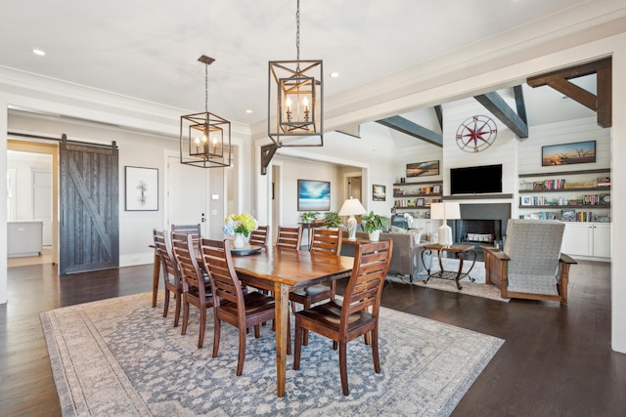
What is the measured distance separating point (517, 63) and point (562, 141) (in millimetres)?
5518

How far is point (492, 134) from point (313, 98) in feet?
22.4

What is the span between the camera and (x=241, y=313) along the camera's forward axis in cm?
202

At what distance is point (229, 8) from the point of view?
98.3 inches

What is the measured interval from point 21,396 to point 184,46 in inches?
120

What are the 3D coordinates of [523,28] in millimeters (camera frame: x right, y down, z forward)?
(1877, -1603, 2725)

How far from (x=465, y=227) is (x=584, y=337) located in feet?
18.8

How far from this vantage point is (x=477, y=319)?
3.04 meters

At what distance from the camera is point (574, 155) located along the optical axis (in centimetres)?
672

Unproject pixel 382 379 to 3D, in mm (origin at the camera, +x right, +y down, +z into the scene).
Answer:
(454, 1111, 1986)

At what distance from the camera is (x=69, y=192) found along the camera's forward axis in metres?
5.18

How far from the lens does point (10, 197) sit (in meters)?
7.71

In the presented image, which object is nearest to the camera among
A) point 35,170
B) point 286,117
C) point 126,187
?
point 286,117

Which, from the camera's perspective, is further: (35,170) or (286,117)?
(35,170)

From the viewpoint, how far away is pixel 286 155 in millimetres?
8305

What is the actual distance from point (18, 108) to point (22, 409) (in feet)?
12.2

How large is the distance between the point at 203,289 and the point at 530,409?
2232mm

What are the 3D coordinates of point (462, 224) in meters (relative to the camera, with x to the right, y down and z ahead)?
(3.93, 0.41, 8.07)

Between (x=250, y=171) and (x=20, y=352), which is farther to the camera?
(x=250, y=171)

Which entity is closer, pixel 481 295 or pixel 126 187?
pixel 481 295

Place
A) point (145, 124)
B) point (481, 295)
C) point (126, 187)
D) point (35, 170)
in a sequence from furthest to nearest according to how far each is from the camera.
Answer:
1. point (35, 170)
2. point (126, 187)
3. point (145, 124)
4. point (481, 295)

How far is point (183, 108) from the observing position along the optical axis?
497 cm

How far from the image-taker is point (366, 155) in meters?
9.18
